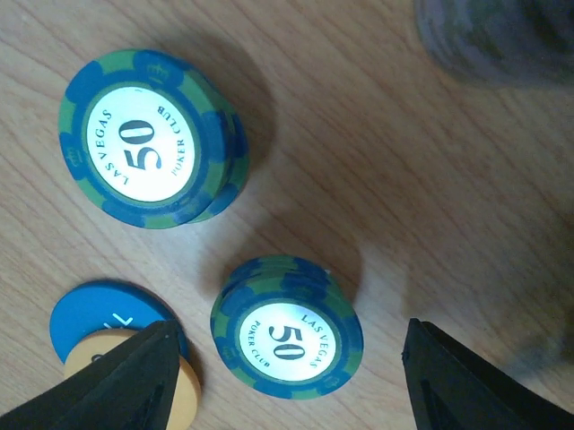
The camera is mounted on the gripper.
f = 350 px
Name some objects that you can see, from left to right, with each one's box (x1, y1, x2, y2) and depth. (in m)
1. blue round token: [49, 280, 189, 363]; 0.114 m
2. blue green poker chip: [58, 49, 248, 228]; 0.077 m
3. beige round token: [65, 329, 201, 430]; 0.118 m
4. blue green poker chip: [211, 255, 363, 400]; 0.090 m

